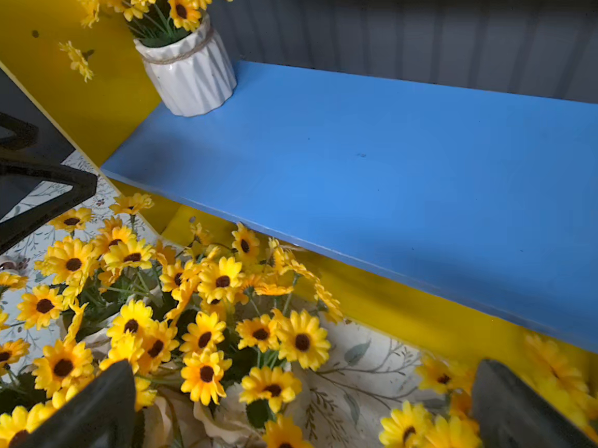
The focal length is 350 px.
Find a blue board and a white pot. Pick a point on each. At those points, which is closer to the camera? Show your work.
Blue board: pixel (502, 200), depth ~ 27.6 cm
White pot: pixel (187, 67), depth ~ 36.9 cm
Compare the depths: 27.6 < 36.9
Closer to the camera: blue board
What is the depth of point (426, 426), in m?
0.207
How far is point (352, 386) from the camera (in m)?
0.342
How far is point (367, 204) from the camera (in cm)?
29.6
